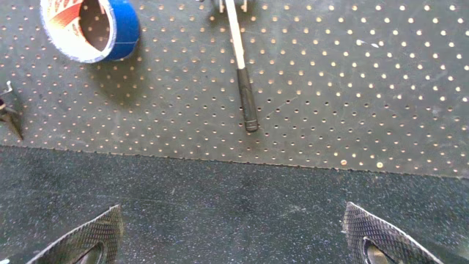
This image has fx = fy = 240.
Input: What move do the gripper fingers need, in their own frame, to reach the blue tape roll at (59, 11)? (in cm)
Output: 21.3 centimetres left, 6.8 centimetres up, 24.5 centimetres forward
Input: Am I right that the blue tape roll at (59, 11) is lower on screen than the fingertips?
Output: no
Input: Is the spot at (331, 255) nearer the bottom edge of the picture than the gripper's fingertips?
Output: yes
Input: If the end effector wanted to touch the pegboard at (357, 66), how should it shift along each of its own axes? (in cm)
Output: 15.0 centimetres right, 0.7 centimetres up, 23.2 centimetres forward
